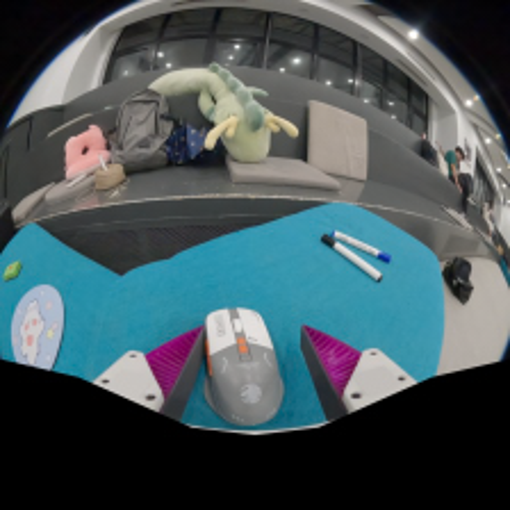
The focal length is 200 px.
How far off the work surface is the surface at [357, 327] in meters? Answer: Its height is 0.000 m.
